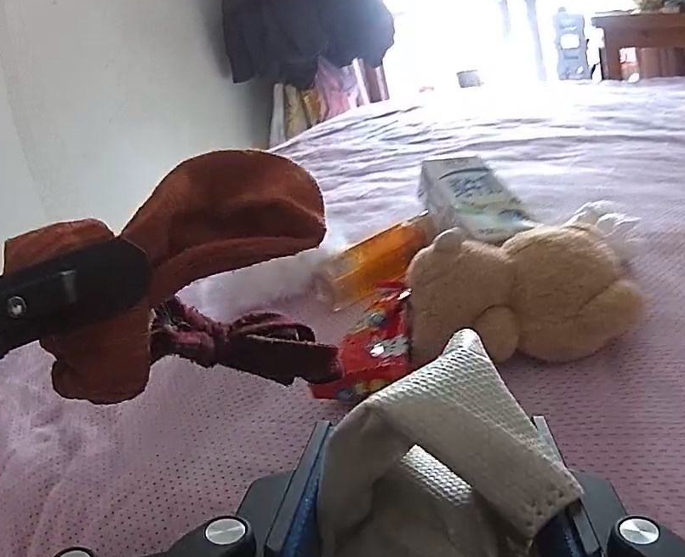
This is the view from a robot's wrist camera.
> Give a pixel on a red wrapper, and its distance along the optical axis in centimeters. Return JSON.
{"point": [373, 356], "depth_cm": 26.1}
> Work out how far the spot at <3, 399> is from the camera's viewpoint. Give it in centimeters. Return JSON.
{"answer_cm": 35.3}
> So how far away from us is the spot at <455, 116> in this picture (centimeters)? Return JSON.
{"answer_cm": 105.4}
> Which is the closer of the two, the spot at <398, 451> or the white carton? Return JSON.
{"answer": "spot at <398, 451>"}
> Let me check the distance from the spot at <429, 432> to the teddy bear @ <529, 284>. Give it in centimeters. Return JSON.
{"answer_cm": 18.1}
